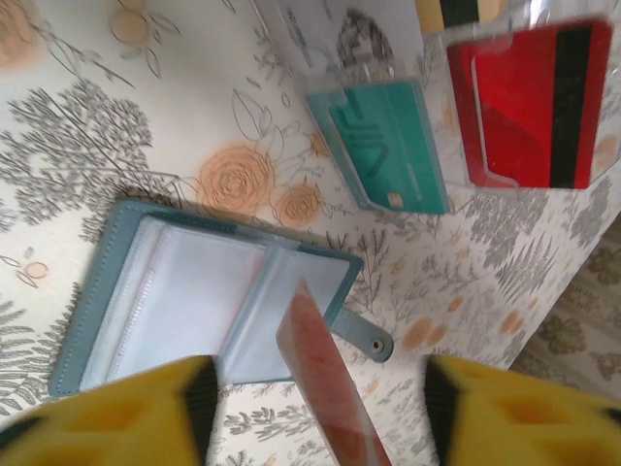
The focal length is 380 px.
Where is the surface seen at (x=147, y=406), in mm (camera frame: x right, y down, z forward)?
(-29, 31, 66)

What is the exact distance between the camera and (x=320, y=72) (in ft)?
0.54

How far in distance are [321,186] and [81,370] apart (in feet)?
0.50

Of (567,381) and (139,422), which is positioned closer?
(139,422)

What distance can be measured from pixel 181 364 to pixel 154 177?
0.10 m

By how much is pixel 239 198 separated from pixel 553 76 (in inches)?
5.76

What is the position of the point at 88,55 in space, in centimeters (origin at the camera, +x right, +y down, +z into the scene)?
(-7.9, -6.3, 13.2)

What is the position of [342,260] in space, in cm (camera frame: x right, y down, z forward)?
(1.8, 1.7, 24.0)

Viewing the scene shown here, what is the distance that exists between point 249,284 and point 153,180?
73mm

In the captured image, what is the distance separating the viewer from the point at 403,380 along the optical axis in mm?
399

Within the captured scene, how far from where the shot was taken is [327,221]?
0.765ft

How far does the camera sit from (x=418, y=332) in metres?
0.37

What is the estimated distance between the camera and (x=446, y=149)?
0.608 feet

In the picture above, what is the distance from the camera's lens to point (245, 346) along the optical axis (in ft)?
0.73

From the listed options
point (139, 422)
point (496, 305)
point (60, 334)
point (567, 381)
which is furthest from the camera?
point (567, 381)

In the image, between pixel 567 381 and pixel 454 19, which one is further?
pixel 567 381

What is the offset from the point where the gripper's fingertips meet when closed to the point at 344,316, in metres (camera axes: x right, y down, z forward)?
(0.020, 0.024, 0.173)

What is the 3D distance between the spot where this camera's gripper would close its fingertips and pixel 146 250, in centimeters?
10.6

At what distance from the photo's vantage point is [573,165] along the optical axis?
6.77 inches

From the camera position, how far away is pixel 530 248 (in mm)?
436

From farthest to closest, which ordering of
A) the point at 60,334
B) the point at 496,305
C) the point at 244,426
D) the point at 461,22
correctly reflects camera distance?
the point at 496,305, the point at 244,426, the point at 60,334, the point at 461,22

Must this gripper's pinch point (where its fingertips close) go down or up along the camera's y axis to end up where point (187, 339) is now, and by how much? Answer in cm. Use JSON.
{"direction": "down", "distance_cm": 2.0}

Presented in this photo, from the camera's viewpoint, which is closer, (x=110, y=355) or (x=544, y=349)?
(x=110, y=355)

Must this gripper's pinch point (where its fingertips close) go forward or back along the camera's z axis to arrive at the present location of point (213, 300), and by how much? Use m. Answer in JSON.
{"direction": "forward", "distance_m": 0.100}

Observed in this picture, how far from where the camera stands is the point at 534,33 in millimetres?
140

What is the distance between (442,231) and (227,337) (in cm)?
19.6

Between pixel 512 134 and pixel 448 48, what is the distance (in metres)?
0.05
